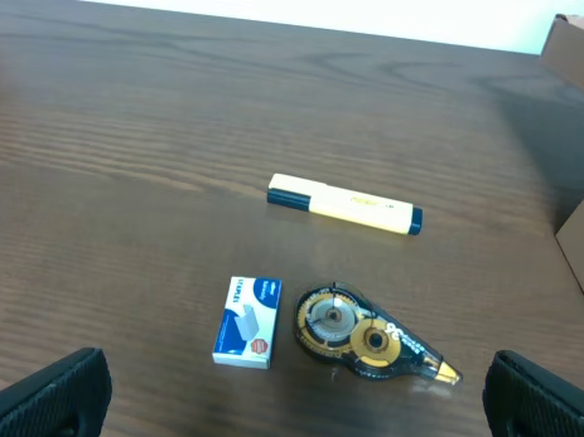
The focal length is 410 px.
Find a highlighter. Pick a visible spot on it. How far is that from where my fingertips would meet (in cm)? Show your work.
Where the fingertips would meet: at (289, 372), depth ≈ 9.5 cm
Highlighter: at (295, 193), depth ≈ 30.8 cm
Forward = object depth − fingertip depth = 30.8 − 9.5 = 21.3 cm
Right of the fingertips ≈ 0.2 cm
Down from the fingertips ≈ -6.0 cm
Straight-line distance = √(forward² + right² + down²) = √(21.3² + 0.2² + (-6.0)²) = 22.1 cm
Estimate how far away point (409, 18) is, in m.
0.533
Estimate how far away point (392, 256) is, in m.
0.289
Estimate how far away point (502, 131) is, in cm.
40.9
